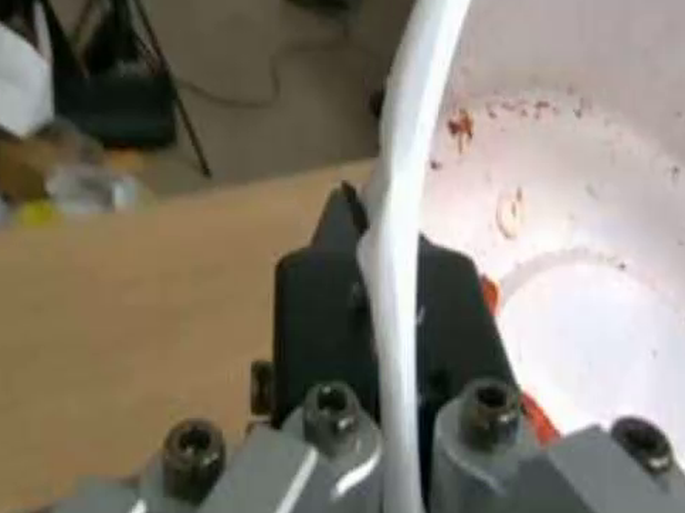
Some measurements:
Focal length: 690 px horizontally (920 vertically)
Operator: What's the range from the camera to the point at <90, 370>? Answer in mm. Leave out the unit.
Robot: 486
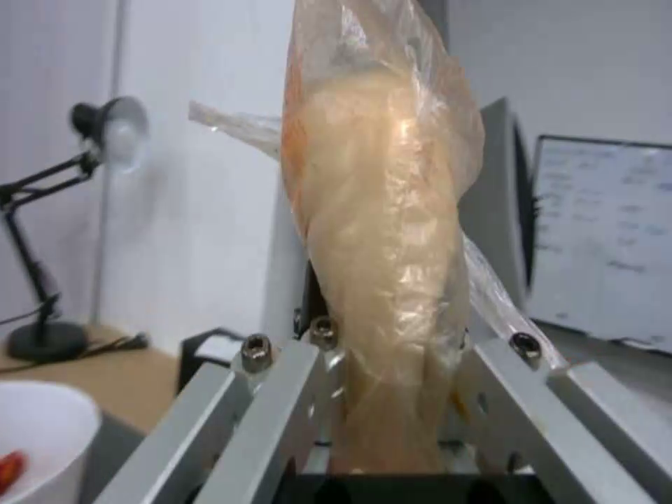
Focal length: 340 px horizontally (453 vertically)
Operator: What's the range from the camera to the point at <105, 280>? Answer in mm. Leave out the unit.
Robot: 956
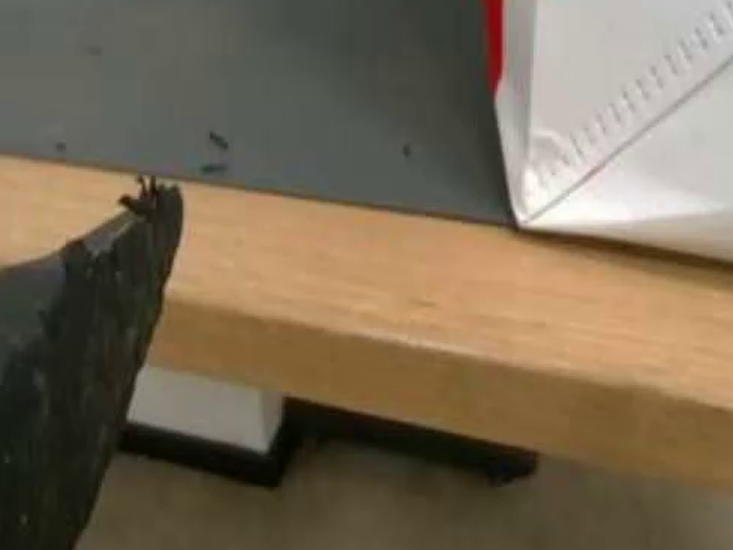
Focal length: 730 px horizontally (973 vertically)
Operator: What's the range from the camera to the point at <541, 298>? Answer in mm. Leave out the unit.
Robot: 245
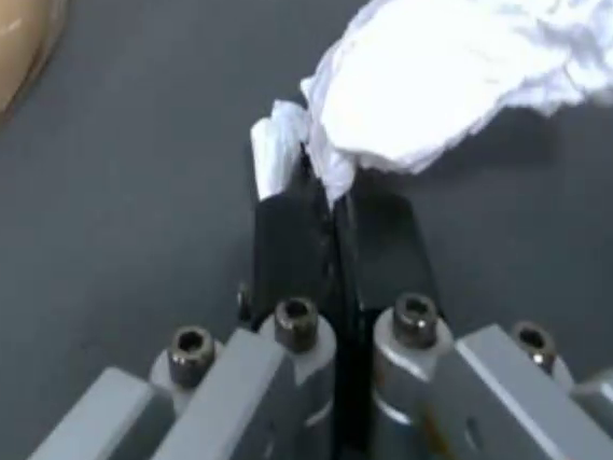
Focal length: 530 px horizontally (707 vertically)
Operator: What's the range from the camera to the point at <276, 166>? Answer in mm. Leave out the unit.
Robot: 128
